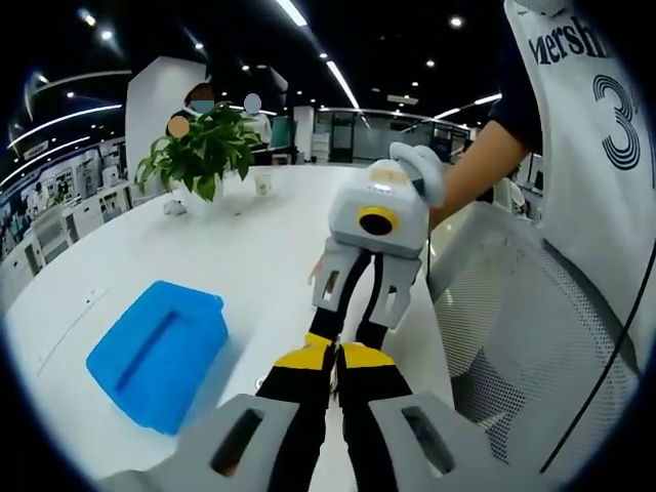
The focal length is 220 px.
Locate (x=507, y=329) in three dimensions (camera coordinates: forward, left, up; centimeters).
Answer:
(16.6, -19.7, -9.3)

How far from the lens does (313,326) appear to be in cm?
16.0

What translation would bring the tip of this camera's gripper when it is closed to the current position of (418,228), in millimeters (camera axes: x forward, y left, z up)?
(19, -55, 71)

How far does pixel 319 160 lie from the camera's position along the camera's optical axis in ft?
19.09

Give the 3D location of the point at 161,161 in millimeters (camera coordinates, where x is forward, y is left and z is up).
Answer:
(431, 477, 238)

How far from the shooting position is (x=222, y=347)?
20.5 centimetres

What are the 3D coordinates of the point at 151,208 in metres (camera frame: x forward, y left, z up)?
(0.688, 0.786, 0.164)

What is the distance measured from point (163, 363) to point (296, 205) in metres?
0.59

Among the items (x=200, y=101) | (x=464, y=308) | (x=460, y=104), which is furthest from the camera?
(x=460, y=104)

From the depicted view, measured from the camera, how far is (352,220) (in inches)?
5.80

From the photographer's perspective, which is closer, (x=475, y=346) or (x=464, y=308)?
(x=475, y=346)

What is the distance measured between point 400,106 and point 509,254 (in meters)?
6.32

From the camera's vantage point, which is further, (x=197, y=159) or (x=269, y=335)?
(x=197, y=159)

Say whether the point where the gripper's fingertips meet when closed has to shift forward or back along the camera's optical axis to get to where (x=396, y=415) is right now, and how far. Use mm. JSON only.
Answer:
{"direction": "back", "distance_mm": 70}

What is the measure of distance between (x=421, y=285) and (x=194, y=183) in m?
0.58

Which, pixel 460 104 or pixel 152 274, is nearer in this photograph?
pixel 152 274

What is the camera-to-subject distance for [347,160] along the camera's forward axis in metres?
5.80

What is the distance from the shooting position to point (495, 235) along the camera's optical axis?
0.23 meters

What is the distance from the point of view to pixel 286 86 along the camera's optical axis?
1.58 m

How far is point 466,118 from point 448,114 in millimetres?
562

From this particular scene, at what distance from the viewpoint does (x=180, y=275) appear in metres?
0.32

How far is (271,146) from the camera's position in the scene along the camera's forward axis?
5.146ft

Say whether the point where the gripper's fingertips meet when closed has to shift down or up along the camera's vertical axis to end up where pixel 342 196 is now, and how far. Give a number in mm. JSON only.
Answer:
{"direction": "up", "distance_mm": 91}

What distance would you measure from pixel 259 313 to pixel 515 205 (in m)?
2.11

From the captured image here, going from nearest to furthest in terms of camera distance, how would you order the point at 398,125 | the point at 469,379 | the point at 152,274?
the point at 469,379, the point at 152,274, the point at 398,125

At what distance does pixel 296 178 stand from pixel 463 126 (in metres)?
6.21

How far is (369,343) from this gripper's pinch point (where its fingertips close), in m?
0.04
